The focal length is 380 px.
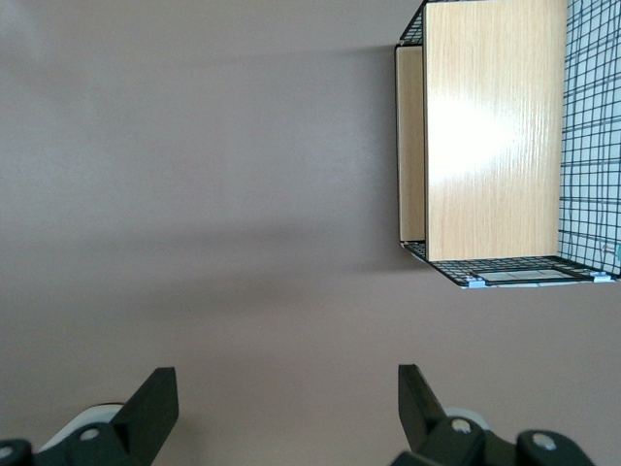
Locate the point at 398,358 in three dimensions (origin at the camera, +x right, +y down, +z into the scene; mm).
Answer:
(141, 211, 629)

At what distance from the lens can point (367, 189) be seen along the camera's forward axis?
592 millimetres

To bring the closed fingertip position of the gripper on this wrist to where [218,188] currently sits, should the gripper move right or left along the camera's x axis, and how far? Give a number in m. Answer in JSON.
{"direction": "left", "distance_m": 0.142}

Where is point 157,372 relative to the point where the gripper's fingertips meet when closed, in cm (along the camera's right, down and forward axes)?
(-4.7, -0.3, -2.1)

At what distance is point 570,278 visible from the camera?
0.371 metres

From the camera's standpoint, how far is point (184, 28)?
560 millimetres

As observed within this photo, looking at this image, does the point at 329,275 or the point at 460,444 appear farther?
the point at 329,275

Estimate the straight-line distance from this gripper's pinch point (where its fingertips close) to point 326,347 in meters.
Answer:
0.492

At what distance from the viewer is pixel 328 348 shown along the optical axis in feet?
2.055

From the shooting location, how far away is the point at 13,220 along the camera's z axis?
1.961ft

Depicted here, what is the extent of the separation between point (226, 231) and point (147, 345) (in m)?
0.238

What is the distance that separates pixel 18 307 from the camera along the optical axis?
2.022 ft

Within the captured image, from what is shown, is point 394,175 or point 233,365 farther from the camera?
point 233,365

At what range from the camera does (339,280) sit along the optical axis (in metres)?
0.611

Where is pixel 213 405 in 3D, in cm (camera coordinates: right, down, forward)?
(-17.4, 29.6, 64.0)

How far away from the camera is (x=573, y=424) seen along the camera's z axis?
646 mm

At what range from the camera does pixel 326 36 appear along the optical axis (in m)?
0.561

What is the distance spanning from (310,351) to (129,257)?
0.336 meters

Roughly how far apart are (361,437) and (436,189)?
1.512 feet

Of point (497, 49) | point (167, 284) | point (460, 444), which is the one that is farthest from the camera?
point (167, 284)

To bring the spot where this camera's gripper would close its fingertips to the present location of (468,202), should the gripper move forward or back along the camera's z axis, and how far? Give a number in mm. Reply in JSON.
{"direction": "forward", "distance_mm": 290}

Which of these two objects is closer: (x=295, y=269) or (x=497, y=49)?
(x=497, y=49)

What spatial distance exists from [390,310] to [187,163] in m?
0.403

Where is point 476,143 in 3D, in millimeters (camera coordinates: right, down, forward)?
(190, -106, 436)

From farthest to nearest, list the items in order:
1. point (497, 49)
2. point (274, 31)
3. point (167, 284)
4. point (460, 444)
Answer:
point (167, 284), point (274, 31), point (497, 49), point (460, 444)

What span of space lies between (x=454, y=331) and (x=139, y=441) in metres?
0.596

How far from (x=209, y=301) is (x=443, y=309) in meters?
0.388
